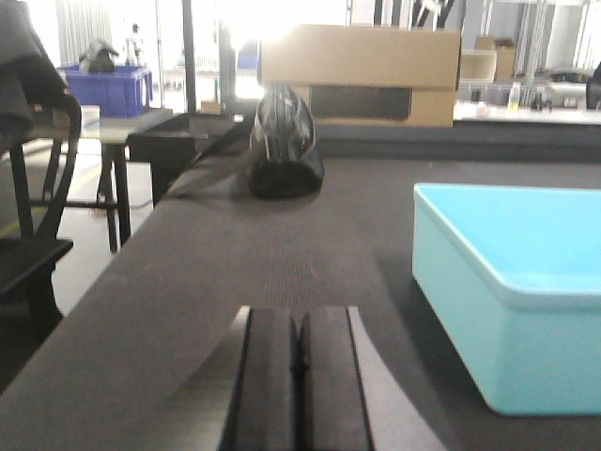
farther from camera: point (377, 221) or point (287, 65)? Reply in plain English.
It would be point (287, 65).
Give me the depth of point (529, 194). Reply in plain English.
49.7 cm.
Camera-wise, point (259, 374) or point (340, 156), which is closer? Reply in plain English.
Point (259, 374) is nearer.
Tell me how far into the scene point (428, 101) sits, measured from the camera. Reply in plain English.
I'd say 111.0 cm.
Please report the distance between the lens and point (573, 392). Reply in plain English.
Its depth is about 30.4 cm.
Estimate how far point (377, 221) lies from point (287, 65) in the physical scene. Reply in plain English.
Straight line: 61.7 cm.
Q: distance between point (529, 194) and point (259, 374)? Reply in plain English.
About 48.9 cm apart.
